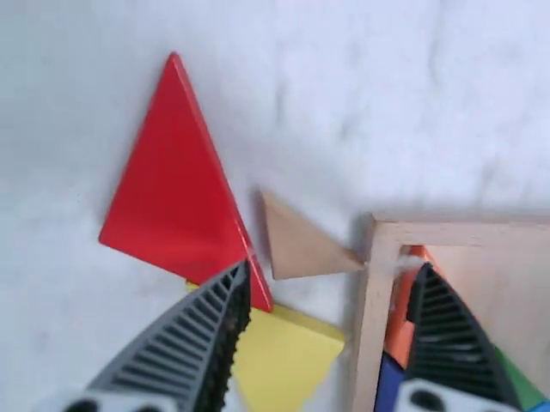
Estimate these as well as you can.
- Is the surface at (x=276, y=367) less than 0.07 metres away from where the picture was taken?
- no
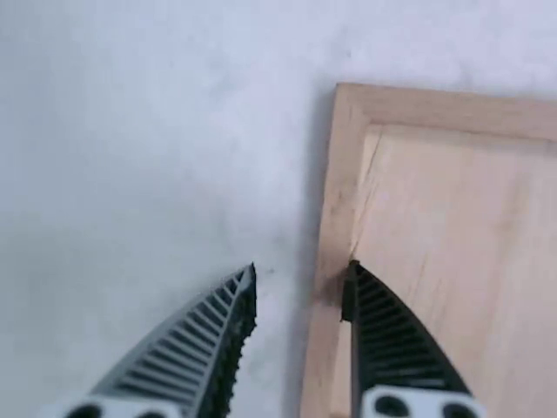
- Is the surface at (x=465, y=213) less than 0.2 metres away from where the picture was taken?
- yes
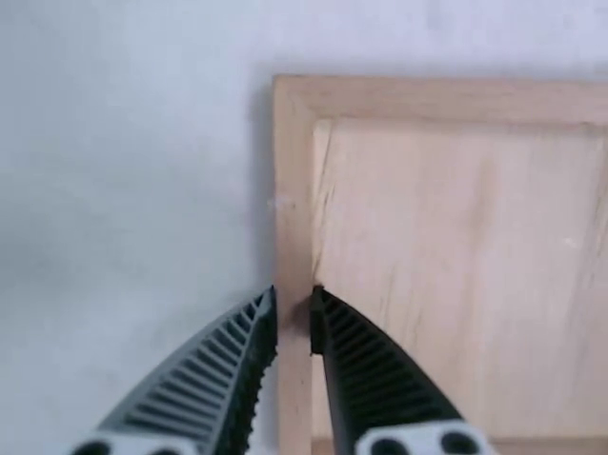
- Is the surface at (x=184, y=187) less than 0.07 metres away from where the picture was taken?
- no
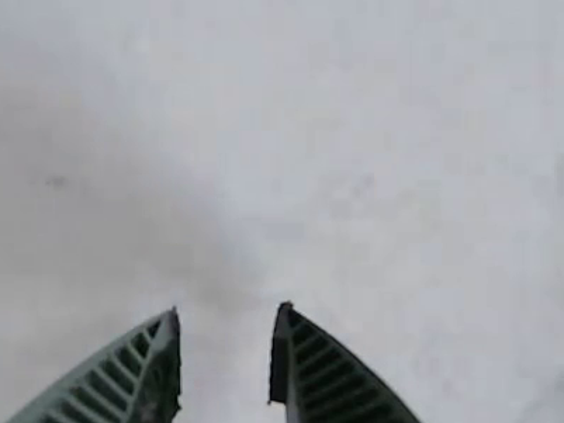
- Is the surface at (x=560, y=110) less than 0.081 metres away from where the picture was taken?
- no
